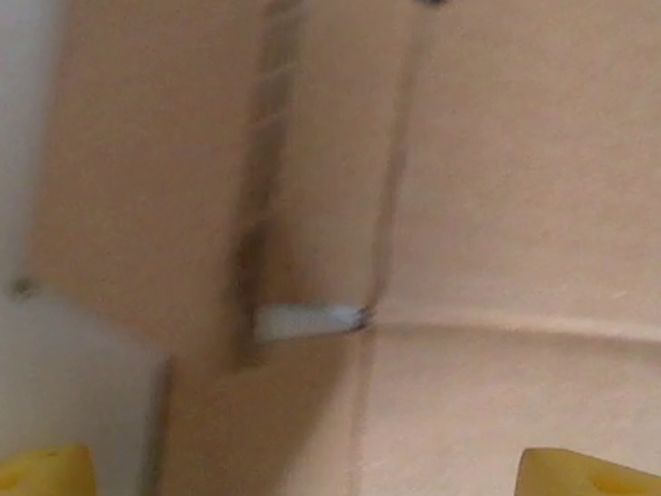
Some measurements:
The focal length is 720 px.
3D dist pixel (327, 218) to pixel (480, 15): 5 cm
3D dist pixel (587, 184) to pixel (434, 251): 4 cm
3D dist pixel (520, 75) to pixel (195, 435): 8 cm
